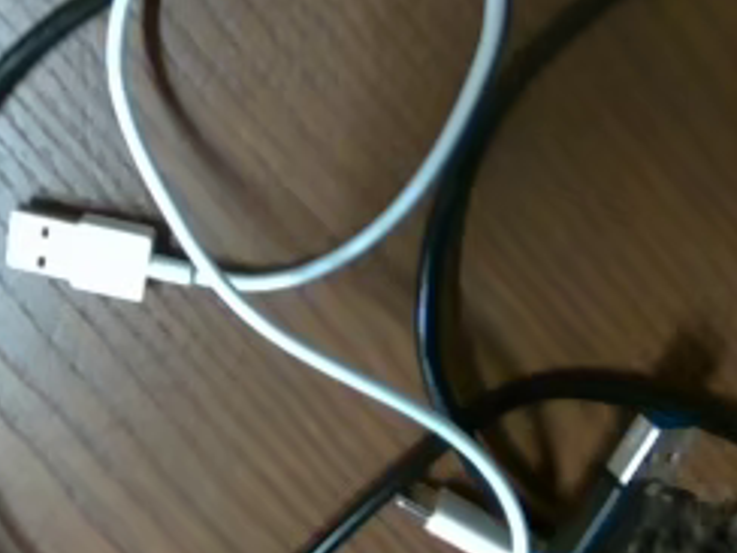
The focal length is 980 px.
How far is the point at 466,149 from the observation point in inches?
6.87

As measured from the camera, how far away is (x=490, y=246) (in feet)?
0.60

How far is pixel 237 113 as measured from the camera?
17.1 centimetres

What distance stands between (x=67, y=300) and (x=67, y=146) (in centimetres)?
3.0

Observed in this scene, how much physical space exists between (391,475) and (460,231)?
0.169ft

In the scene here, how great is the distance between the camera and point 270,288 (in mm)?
181

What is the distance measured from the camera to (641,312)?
0.19m

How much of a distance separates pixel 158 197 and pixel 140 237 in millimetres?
14

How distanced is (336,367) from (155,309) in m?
0.04

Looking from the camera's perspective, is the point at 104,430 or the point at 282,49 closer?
the point at 282,49

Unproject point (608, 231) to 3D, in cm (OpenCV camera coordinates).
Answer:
(4.2, -0.8, 18.2)

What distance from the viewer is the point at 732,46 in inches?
6.79

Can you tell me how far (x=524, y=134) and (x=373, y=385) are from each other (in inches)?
2.05

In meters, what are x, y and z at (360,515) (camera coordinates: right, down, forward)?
(-0.002, 0.047, 0.197)

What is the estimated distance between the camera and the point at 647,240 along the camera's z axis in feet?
0.60

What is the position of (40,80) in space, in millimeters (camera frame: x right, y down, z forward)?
(-58, -35, 167)

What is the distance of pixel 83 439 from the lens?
192 mm

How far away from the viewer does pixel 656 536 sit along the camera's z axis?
0.310 ft

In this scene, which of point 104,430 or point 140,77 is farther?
point 104,430

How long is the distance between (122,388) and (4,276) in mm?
32
